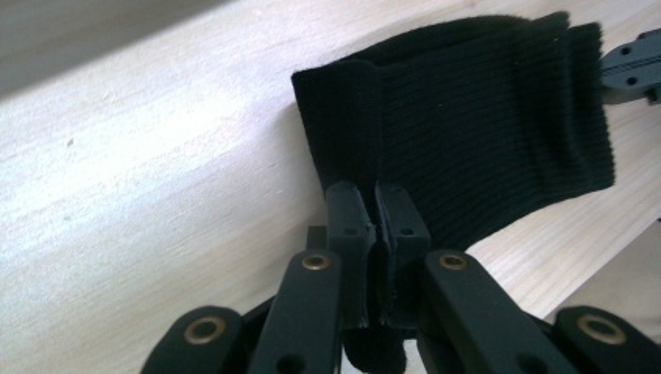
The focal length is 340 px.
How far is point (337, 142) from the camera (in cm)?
9.5
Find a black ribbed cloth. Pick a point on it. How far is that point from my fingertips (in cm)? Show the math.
Where the fingertips would meet: pixel (359, 209), depth ≈ 11.4 cm
Black ribbed cloth: pixel (455, 112), depth ≈ 11.0 cm
Ahead = object depth − fingertip depth = 11.0 − 11.4 = -0.4 cm
Right of the fingertips ≈ 3.1 cm
Down from the fingertips ≈ -3.2 cm
Total distance = √(ahead² + right² + down²) = √((-0.4)² + 3.1² + (-3.2)²) = 4.5 cm
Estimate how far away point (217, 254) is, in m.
0.12
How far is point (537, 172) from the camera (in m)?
0.13
